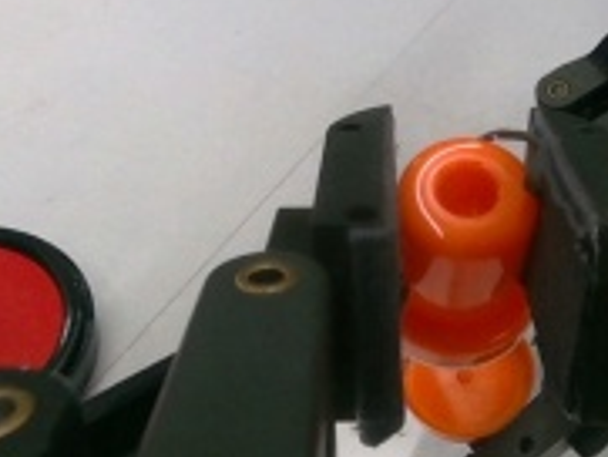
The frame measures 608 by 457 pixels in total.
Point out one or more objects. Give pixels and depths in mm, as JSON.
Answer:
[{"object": "glossy orange plastic stamp", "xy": [465, 243], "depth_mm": 94}]

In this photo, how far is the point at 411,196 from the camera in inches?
3.78

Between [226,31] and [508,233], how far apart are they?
0.230m

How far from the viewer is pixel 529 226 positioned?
9.5 centimetres

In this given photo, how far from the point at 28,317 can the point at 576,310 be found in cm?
15.1

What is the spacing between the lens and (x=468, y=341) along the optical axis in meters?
0.101

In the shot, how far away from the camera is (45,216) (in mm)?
231

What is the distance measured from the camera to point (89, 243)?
0.739 feet

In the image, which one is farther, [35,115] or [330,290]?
[35,115]

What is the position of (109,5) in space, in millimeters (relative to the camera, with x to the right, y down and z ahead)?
(-76, -89, 308)

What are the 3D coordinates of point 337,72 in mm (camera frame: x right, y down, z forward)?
(14, -62, 290)

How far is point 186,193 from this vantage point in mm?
241

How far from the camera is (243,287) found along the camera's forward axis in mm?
74

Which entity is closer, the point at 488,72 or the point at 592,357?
the point at 592,357

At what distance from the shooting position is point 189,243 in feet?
0.746

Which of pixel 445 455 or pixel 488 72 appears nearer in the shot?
pixel 445 455

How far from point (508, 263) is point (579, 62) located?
0.080m

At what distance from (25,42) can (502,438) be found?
233 millimetres
